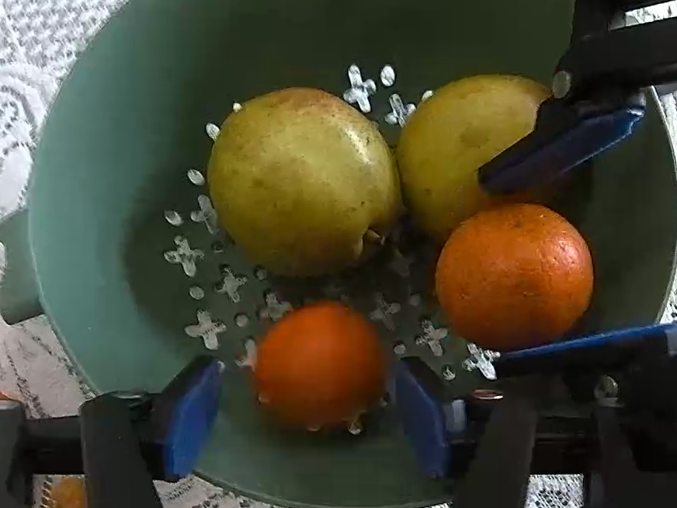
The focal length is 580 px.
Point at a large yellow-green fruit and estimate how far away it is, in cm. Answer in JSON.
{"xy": [302, 172], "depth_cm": 17.5}
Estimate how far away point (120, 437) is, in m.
0.092
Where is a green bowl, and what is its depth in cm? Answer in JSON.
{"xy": [116, 245], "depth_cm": 19.0}
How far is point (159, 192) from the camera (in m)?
0.220
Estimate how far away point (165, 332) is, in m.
0.194
